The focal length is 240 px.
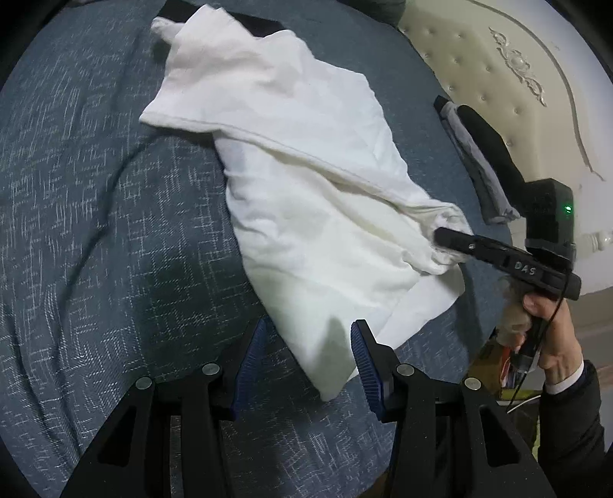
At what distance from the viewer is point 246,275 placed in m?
0.18

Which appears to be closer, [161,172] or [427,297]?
[161,172]

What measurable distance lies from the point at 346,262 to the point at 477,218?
53.0 centimetres

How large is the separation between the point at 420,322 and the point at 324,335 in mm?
127

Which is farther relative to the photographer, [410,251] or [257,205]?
[410,251]

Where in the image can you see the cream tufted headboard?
(478, 57)

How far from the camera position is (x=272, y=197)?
0.17 meters

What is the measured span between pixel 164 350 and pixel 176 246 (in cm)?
7.5

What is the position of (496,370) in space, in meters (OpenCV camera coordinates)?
(1.259, 0.730, 1.076)

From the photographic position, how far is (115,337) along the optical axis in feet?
0.38

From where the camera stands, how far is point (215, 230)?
17.5 centimetres

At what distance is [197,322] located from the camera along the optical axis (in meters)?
0.15

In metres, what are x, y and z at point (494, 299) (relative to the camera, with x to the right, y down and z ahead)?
(0.457, 0.095, 0.444)

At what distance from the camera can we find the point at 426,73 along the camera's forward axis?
2.184 feet

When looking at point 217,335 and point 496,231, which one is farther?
point 496,231

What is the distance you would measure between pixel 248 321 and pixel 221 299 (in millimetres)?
26

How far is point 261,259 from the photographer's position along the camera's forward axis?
16.7 cm

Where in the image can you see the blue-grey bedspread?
(95, 229)

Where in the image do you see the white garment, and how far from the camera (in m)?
(306, 184), 0.182 m

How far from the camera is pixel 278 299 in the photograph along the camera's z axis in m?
0.17
